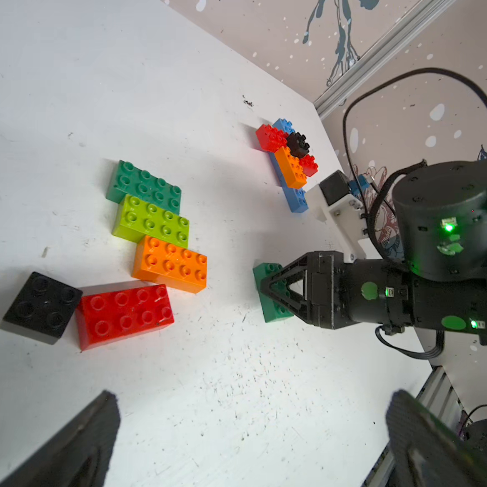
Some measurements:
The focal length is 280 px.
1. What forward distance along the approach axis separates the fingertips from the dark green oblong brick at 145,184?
About 19.4 cm
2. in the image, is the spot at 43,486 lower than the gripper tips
Yes
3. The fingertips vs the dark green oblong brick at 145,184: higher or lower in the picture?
Lower
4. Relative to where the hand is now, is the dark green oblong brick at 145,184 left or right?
Left
